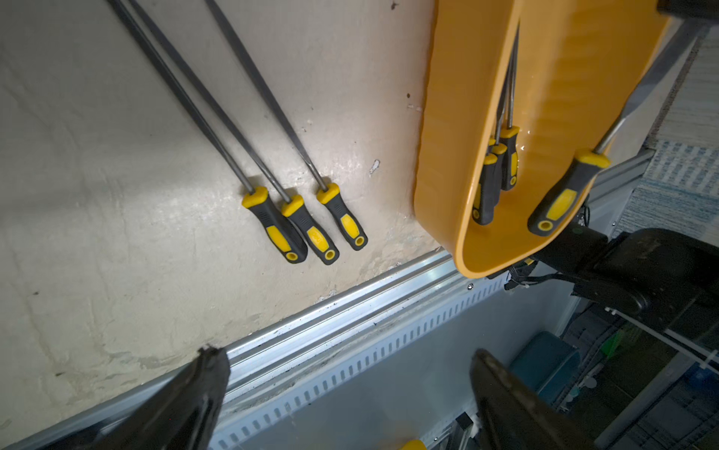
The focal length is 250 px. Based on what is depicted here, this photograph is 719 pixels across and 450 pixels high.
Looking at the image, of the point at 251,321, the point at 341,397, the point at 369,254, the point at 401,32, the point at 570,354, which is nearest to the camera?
the point at 401,32

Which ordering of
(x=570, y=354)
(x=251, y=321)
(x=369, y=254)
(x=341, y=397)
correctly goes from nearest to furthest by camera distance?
1. (x=251, y=321)
2. (x=369, y=254)
3. (x=341, y=397)
4. (x=570, y=354)

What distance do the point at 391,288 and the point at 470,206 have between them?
137 mm

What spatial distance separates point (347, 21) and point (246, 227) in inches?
5.09

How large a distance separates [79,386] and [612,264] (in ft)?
1.502

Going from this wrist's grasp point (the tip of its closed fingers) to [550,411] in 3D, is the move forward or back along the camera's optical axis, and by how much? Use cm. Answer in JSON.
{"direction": "back", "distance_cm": 3.0}

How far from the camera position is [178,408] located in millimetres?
70

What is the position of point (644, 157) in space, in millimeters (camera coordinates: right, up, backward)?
(487, 95, -413)

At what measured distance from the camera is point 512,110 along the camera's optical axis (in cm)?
21.2

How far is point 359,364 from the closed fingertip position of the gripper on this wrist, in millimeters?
220

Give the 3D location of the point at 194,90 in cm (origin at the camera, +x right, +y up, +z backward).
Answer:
(-7.6, 5.9, -12.3)

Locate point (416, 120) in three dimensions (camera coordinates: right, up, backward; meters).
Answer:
(0.050, 0.068, -0.187)

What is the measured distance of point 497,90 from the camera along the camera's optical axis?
121 millimetres

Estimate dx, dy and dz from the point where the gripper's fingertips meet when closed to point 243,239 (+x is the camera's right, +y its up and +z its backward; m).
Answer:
(-0.070, 0.038, -0.072)

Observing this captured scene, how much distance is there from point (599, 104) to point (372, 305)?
252mm

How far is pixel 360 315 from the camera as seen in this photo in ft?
0.844

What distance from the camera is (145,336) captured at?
0.166 metres

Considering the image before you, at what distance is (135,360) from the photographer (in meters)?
0.170

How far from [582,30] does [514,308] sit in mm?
371

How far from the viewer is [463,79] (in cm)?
14.0

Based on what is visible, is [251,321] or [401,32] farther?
[251,321]

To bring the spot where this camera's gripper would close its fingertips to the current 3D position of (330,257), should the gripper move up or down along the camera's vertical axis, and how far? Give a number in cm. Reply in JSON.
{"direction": "up", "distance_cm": 2.4}

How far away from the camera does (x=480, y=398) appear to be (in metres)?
0.090

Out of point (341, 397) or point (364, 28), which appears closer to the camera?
point (364, 28)

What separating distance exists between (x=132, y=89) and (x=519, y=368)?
2.335ft

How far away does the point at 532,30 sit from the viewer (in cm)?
19.5
